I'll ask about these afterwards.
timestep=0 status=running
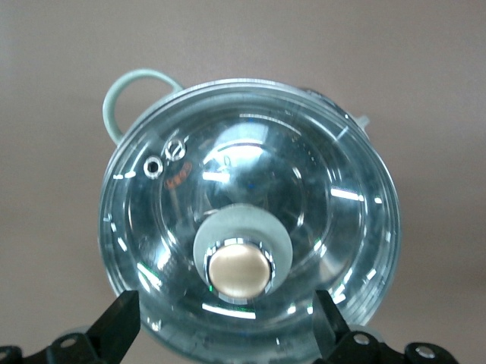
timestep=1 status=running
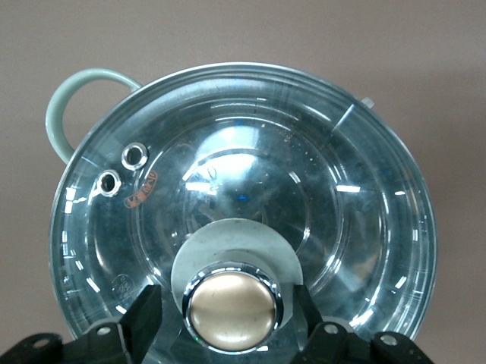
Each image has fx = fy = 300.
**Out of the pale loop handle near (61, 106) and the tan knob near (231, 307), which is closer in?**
tan knob

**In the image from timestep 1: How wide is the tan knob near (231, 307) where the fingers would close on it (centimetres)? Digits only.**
3.7

